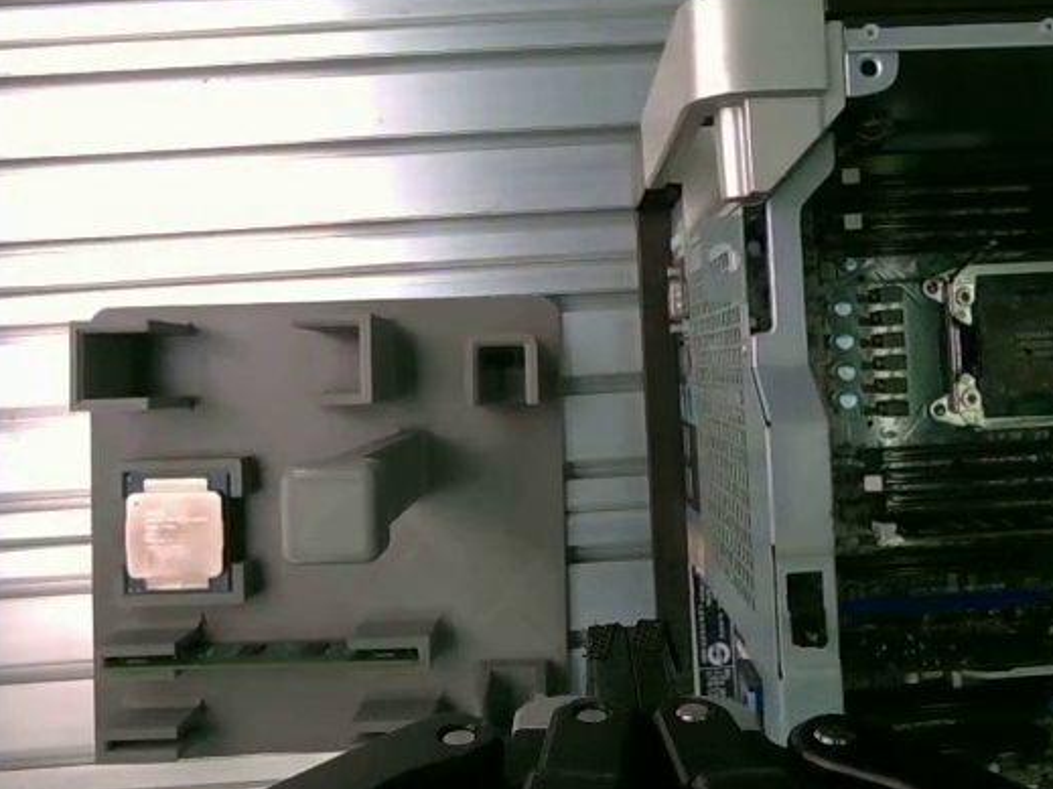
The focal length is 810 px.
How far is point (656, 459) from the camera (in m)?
0.368
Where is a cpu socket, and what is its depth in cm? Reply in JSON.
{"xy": [1033, 360], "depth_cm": 36.8}
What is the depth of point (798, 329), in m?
0.231
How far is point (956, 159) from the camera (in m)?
0.371
